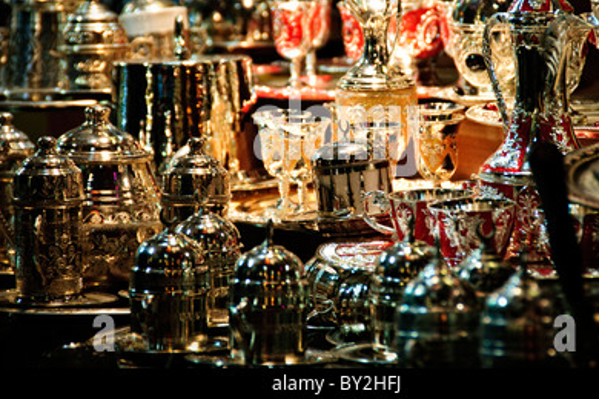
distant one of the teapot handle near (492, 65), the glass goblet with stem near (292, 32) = The glass goblet with stem.
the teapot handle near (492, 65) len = 0.1 m.
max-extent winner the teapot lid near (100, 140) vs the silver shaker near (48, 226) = The silver shaker.
